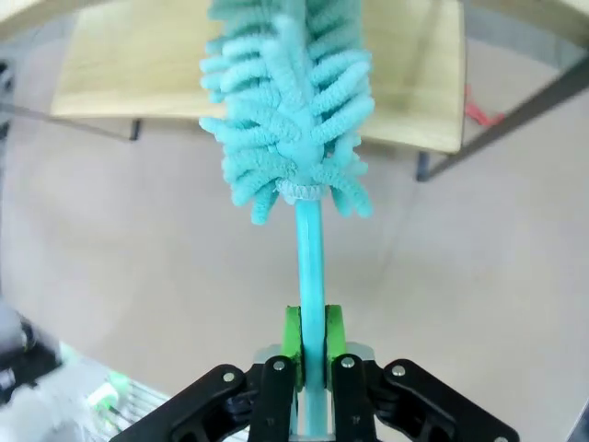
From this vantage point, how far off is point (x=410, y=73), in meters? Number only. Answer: 0.212
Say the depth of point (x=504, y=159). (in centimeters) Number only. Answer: 34.4
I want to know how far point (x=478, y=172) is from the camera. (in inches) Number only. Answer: 13.9
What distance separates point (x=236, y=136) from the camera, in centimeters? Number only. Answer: 11.1
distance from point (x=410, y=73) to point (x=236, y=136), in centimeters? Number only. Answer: 16.6
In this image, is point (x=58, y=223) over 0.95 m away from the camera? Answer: no
